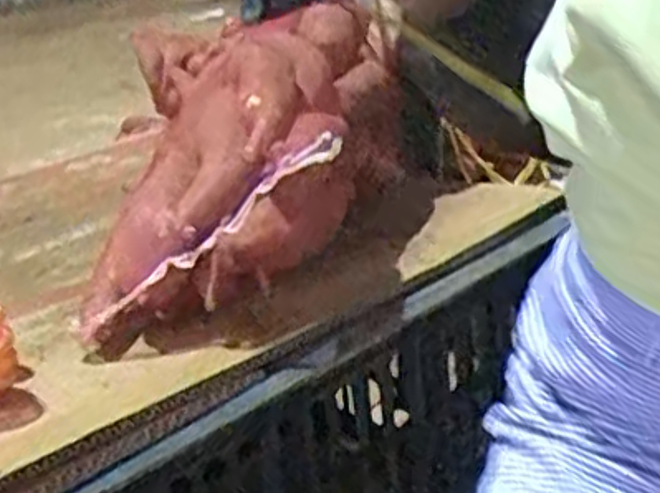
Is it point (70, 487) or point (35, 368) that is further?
point (35, 368)

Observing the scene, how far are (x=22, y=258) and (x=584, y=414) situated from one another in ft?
1.416

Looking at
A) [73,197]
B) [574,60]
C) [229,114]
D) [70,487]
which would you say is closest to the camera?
[574,60]

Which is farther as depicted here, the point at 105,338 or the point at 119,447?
the point at 105,338

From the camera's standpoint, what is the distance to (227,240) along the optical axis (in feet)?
1.482

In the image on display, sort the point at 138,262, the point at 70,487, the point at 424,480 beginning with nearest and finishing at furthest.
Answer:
the point at 70,487 < the point at 138,262 < the point at 424,480

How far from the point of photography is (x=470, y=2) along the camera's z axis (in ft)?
3.092

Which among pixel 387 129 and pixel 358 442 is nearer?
pixel 358 442

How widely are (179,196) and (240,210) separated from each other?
44 mm

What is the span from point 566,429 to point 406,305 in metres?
0.192

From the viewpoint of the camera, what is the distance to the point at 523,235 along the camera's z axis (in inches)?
23.22

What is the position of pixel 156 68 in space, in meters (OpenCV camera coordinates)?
(-0.302, -0.308, 1.661)

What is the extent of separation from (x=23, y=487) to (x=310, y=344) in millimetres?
163

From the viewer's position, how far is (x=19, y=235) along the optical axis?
687 millimetres

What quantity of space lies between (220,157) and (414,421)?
196 mm

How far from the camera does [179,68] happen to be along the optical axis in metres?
1.529

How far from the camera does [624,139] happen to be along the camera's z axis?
0.799 feet

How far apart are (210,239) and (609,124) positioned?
0.240m

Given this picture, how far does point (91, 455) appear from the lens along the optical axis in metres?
0.380

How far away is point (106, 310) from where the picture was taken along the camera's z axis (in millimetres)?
460

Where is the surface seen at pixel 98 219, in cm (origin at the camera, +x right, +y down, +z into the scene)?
(-17.6, -2.1, 71.9)

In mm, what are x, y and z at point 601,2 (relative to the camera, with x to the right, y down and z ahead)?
(65, -58, 233)

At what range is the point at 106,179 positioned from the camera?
805 mm
